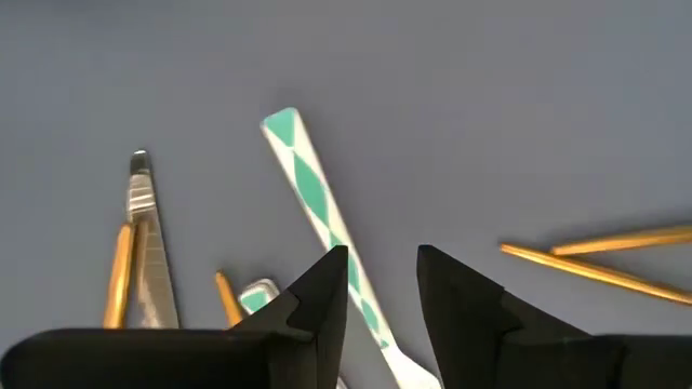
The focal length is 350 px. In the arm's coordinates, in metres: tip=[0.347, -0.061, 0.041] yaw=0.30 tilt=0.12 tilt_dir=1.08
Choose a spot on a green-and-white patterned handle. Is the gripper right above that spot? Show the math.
Green-and-white patterned handle: pixel (314, 205)
Spot straight below the gripper: (361, 210)
Offset right in the image ≈ -0.022 m
Offset up in the image ≈ 0.003 m
Image right, in the arm's axes = (cos(yaw), sin(yaw)) = (cos(0.30), sin(0.30)) = (0.955, 0.296)
Image up, in the arm's axes = (-sin(yaw), cos(yaw)) = (-0.296, 0.955)
Move = offset right * image right + offset up * image up = -0.022 * (0.955, 0.296) + 0.003 * (-0.296, 0.955) = (-0.022, -0.004) m
Goal = tip + move = (0.347, -0.061) + (-0.022, -0.004) = (0.325, -0.065) m
Length of the move = sqrt((-0.022)^2 + (-0.004)^2) = 0.022 m
Lined up (within 0.02 m)? 0.022 >= 0.02, so no
